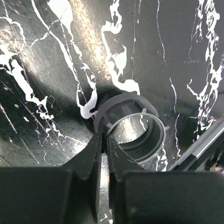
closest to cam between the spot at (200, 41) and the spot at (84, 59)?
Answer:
The spot at (84, 59).
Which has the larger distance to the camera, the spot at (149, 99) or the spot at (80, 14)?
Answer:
The spot at (149, 99).
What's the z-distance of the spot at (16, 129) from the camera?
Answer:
5.0 inches.
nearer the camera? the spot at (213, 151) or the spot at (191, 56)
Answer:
The spot at (191, 56).
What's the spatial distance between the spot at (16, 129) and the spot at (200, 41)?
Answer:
8.5 inches.
